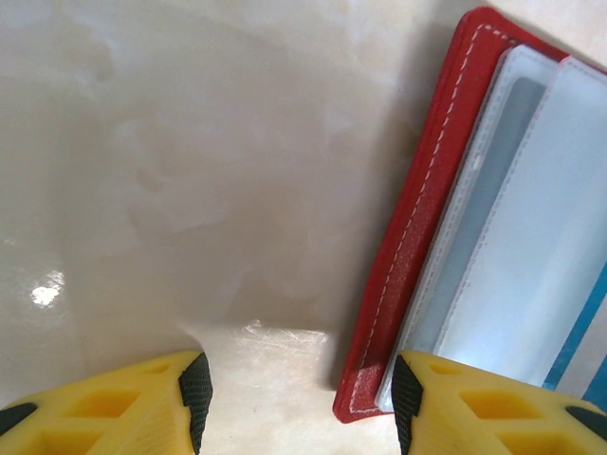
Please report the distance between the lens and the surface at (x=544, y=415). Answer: Approximately 61 mm.
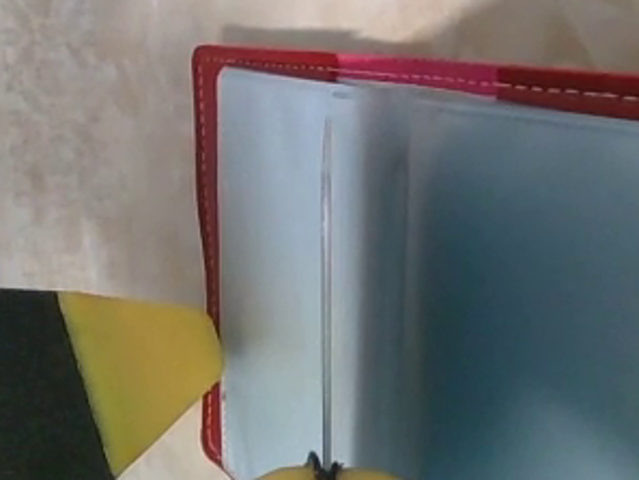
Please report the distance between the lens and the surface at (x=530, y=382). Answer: Approximately 113 mm.
